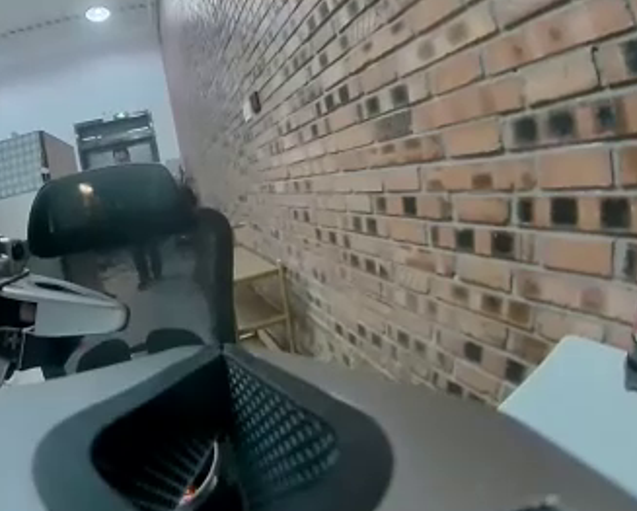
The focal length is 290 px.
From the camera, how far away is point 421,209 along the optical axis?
0.650 m

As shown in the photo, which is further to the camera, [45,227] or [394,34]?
[394,34]

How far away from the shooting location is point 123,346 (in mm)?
535

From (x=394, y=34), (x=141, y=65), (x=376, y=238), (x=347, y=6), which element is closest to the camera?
(x=394, y=34)

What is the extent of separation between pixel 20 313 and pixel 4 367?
5.8cm

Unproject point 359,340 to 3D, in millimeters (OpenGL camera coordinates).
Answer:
(141, -282, -1029)

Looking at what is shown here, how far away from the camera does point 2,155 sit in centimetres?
138.1

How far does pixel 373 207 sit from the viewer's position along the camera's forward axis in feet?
2.591

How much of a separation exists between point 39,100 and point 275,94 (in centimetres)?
456.3

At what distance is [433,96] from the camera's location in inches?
20.43

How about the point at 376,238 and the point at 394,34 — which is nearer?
the point at 394,34

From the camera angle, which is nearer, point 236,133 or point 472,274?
point 472,274

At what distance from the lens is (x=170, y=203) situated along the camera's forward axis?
53.1 cm

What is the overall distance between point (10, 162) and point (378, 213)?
271.3 cm

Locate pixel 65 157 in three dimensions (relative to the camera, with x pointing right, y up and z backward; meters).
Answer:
(-2.553, 0.936, -2.138)

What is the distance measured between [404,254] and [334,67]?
520mm

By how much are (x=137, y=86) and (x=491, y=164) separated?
190.53 inches

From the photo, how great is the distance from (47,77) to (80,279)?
491.6 centimetres

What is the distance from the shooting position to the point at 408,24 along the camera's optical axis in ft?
1.581

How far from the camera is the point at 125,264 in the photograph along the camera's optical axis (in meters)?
0.529

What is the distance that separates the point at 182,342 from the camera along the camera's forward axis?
1.966 feet

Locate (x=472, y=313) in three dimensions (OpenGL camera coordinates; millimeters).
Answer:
(310, -120, -609)

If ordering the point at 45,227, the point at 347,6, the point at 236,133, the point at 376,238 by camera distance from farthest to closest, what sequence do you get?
the point at 236,133
the point at 376,238
the point at 347,6
the point at 45,227
